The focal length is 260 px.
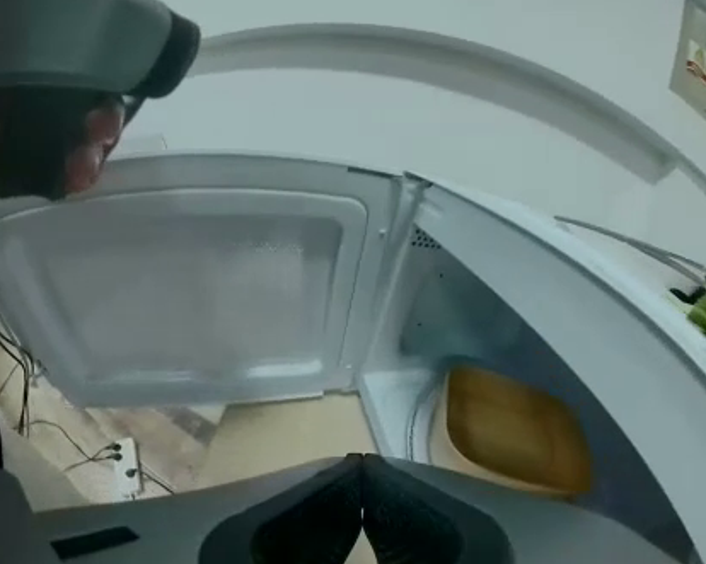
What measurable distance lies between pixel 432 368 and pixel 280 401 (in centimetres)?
19.1

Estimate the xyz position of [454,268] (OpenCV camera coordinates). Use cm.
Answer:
(10.4, -1.6, 25.7)

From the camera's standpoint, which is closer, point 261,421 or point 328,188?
point 328,188

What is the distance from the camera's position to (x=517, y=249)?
0.340 ft

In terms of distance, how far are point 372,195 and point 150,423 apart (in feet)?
4.074

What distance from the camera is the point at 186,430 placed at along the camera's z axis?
2.738ft

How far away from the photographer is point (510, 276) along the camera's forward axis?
0.108m

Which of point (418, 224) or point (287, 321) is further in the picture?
point (287, 321)

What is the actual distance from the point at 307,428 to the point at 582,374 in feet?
0.866

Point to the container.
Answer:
(517, 428)

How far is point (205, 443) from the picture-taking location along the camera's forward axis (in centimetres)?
80.7

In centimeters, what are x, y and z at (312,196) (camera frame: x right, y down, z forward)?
(-2.7, -5.9, 17.6)

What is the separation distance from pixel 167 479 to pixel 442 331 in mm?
1082

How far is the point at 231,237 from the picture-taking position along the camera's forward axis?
0.604 feet

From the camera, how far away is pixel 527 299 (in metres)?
0.098

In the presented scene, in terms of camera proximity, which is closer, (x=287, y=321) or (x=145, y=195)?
(x=145, y=195)

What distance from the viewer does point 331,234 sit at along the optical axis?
19.6 centimetres

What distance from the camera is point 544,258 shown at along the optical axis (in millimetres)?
90
